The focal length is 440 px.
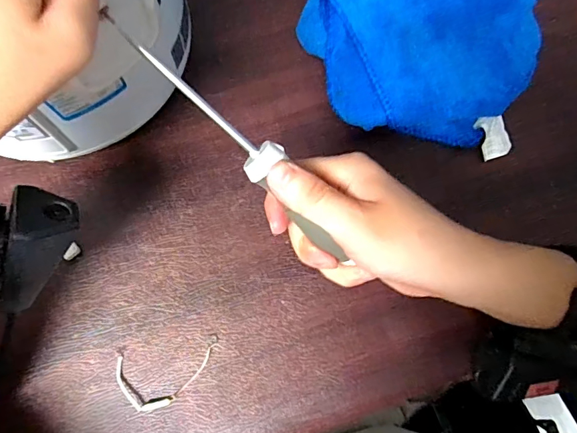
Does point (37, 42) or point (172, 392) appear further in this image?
point (172, 392)

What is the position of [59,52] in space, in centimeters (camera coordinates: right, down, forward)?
(-8.1, -5.7, 14.9)

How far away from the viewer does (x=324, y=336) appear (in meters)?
0.333

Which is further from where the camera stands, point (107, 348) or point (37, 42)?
point (107, 348)

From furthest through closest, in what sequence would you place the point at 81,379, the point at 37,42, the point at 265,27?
the point at 265,27
the point at 81,379
the point at 37,42

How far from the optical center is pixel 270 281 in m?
0.341

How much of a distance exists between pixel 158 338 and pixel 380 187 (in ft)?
0.661

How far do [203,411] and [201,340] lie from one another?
47mm

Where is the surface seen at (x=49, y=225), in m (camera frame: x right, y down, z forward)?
(-0.116, 0.004, 0.210)

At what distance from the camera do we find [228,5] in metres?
0.400

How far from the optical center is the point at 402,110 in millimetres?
341

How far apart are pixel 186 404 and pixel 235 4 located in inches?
13.45

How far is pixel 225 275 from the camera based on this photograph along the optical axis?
33.8 cm

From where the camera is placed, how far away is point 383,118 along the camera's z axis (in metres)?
0.343

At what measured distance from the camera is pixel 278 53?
38.5cm

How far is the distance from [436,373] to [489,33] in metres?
0.266

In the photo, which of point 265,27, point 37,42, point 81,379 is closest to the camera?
point 37,42

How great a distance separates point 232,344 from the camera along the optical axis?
0.328 meters

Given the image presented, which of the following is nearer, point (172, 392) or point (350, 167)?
point (350, 167)

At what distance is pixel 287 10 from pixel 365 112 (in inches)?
5.19

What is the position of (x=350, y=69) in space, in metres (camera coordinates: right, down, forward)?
(0.048, -0.116, 0.344)

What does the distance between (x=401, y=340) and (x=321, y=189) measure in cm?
17.3

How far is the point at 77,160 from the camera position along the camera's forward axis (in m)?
0.349
